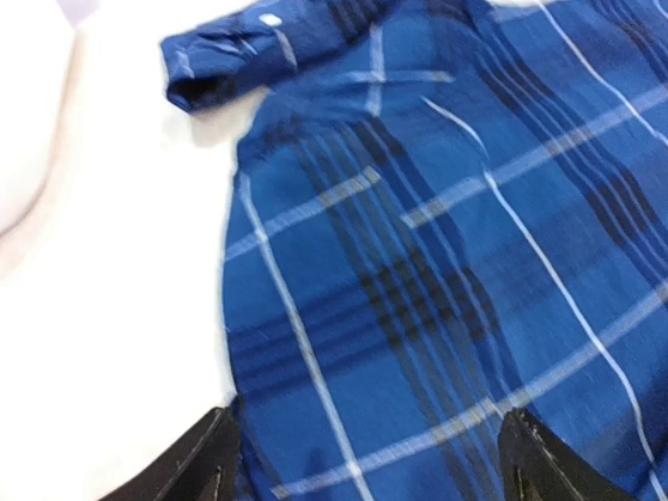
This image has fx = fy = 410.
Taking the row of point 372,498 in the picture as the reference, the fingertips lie above it.
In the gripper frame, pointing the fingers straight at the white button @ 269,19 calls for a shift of 79 mm to the left and 112 mm up.
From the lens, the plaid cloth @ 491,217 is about 206 mm away.
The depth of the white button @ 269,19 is 291 mm.
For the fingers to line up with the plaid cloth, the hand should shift 64 mm to the right.
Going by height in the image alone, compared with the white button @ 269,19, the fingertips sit lower.
